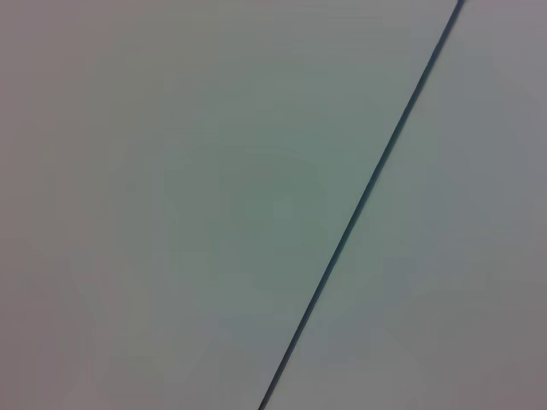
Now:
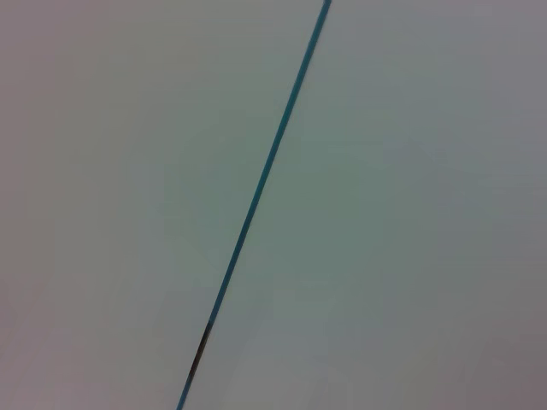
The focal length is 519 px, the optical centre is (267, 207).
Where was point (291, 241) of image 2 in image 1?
[351, 328]
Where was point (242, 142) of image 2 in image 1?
[313, 231]
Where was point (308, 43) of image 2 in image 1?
[383, 150]
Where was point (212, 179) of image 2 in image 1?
[282, 263]
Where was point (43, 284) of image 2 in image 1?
[113, 346]
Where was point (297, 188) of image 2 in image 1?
[361, 278]
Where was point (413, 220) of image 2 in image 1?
[470, 320]
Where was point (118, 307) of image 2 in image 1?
[180, 375]
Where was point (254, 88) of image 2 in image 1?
[329, 184]
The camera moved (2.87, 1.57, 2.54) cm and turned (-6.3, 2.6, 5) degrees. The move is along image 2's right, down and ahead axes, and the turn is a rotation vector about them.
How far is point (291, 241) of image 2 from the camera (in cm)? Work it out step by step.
Same point in image 1: (351, 328)
Lens distortion: small
Without the rotation = (351, 328) rotated by (6.3, -2.6, -5) degrees = (333, 262)
Disparity in x = 333 - 291 = 42 px
Pixels from centre = 333 - 267 = 66 px
Depth = (focal length * move right - pixels from centre * move ahead) / disparity = (519 * 2.87 - 66 * 2.54) / 42 = (1489.53 - 167.64) / 42 = 1321.89 / 42 = 31.5 cm
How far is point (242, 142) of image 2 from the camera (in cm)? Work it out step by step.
Same point in image 1: (313, 231)
Lens distortion: small
Without the rotation = (313, 231) rotated by (6.3, -2.6, -5) degrees = (289, 171)
Disparity in x = 289 - 242 = 47 px
Pixels from centre = 289 - 267 = 22 px
Depth = (focal length * move right - pixels from centre * move ahead) / disparity = (519 * 2.87 - 22 * 2.54) / 47 = (1489.53 - 55.88) / 47 = 1433.65 / 47 = 30.5 cm
